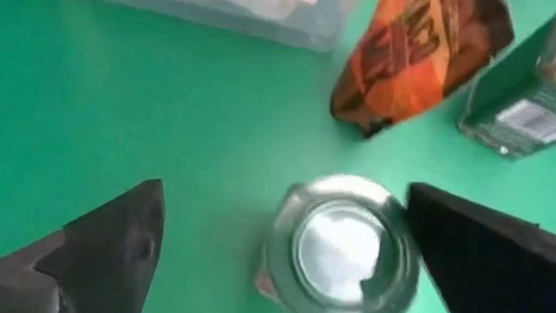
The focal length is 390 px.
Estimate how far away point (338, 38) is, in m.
0.243
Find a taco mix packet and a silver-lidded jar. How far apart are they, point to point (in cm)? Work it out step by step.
Taco mix packet: at (418, 27), depth: about 16.4 cm
Silver-lidded jar: at (343, 254), depth: about 10.2 cm
Difference across the image: about 8.9 cm
Depth difference = 16.4 - 10.2 = 6.2 cm
Straight-line distance = sqrt(difference across the image^2 + depth difference^2) = sqrt(8.9^2 + 6.2^2) = 10.8 cm
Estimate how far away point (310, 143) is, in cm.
23.3
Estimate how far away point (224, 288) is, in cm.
20.4
